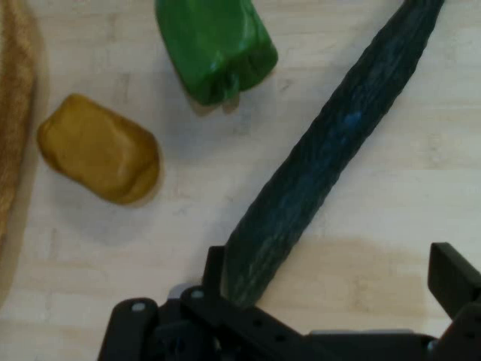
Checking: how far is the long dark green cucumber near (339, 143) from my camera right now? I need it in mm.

288 mm

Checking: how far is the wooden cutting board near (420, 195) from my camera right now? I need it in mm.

314 mm

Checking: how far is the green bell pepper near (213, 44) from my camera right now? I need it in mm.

281 mm

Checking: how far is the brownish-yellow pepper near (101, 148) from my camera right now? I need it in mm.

307 mm

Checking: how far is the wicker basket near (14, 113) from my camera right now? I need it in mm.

356 mm

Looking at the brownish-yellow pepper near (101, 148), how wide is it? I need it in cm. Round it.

5 cm

